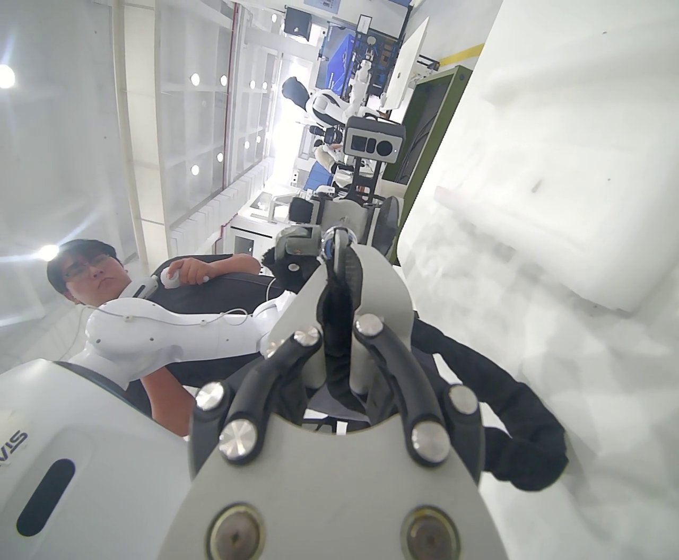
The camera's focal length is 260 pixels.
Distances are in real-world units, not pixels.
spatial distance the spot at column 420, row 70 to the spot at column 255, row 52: 5.84 m
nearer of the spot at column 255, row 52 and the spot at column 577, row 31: the spot at column 577, row 31
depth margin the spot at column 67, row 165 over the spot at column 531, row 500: 3.48 m
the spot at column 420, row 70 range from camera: 2.15 m
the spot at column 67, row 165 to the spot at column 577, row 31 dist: 5.83 m
